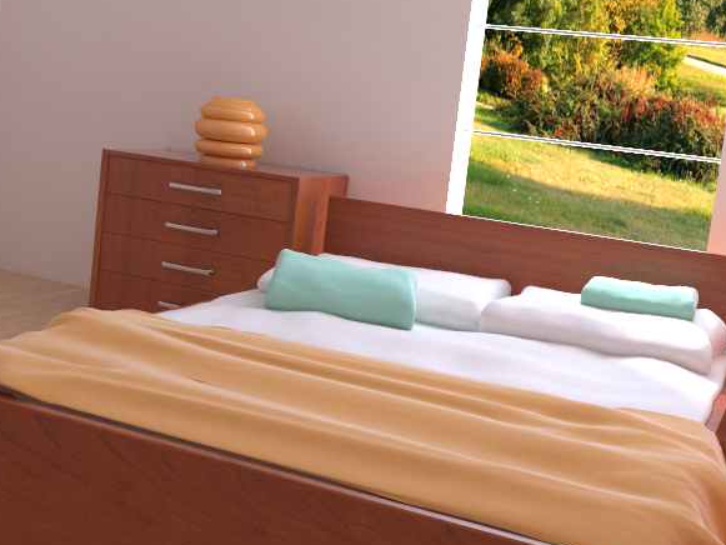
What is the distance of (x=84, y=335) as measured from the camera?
240cm

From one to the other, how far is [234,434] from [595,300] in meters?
1.54

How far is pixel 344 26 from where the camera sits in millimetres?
4041

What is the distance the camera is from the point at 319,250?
396cm

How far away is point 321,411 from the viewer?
6.77 ft

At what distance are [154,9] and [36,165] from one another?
0.87 meters

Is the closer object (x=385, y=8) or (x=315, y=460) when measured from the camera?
(x=315, y=460)

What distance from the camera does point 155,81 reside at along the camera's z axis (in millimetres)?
4377

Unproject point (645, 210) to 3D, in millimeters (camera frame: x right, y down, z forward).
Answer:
(1446, -319, 5734)

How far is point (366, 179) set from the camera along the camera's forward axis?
406 cm

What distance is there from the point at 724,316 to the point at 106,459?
2136 millimetres

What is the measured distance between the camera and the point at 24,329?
376 cm

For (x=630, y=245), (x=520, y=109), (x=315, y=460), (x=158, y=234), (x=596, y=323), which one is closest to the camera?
(x=315, y=460)

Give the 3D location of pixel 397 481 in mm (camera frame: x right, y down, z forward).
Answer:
(55, 330, 1774)

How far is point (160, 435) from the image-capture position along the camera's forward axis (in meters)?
1.92

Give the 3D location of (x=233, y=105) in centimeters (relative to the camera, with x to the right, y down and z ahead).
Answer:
(-46, -59, 391)

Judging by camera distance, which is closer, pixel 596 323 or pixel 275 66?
pixel 596 323

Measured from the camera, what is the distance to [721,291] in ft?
11.1

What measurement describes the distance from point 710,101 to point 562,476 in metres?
4.14

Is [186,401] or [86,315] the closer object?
[186,401]

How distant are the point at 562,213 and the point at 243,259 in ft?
8.26

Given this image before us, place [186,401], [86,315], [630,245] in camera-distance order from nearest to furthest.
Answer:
[186,401] → [86,315] → [630,245]

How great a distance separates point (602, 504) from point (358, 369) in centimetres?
75
